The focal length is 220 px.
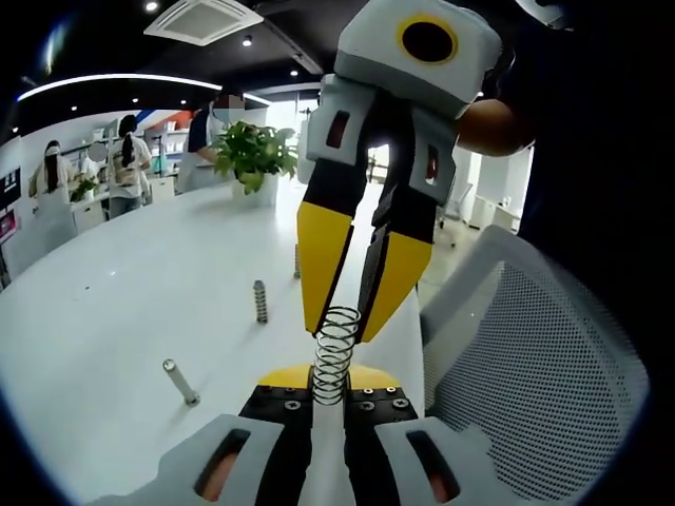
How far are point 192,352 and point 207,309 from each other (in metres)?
0.078

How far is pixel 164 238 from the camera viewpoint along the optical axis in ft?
1.527

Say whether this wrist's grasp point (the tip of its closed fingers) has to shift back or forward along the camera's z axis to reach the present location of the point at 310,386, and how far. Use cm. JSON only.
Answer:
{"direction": "back", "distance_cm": 3.0}

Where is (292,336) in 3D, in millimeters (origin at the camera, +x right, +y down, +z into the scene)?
(-47, 87, 246)

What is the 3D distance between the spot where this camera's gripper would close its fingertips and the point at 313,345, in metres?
0.129

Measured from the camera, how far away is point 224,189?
113.5 cm

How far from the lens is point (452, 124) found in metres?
0.100

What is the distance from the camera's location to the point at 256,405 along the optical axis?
6.8 cm

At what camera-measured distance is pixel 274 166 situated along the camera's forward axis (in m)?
0.705

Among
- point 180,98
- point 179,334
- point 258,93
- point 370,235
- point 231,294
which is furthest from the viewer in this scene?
point 258,93

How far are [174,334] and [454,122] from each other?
1.108 feet

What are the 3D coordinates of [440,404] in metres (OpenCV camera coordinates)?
(0.118, 0.157, 0.188)

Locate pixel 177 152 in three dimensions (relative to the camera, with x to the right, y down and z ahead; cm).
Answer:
(-310.4, -217.8, 326.6)

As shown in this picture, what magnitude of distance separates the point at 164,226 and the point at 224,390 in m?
0.622

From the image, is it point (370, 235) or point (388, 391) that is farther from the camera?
point (370, 235)

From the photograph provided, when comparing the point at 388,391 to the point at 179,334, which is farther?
the point at 179,334

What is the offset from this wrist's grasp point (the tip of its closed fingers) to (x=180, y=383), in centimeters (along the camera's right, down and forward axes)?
(-12.9, 4.2, 1.6)

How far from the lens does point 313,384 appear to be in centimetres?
9.1

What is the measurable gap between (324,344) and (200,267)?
36.1 cm

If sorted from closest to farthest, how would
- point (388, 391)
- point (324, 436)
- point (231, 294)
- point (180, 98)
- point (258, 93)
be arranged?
point (388, 391) → point (324, 436) → point (231, 294) → point (180, 98) → point (258, 93)

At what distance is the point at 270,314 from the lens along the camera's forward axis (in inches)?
10.88

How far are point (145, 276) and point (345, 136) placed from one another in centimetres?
42.6

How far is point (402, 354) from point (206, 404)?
8.38 inches

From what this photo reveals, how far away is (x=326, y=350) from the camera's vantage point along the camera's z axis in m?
0.089

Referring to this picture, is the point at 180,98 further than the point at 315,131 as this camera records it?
Yes

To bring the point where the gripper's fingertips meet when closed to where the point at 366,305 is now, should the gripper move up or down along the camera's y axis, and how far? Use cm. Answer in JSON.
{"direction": "up", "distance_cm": 4.1}

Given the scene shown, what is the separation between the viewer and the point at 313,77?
3.585 metres
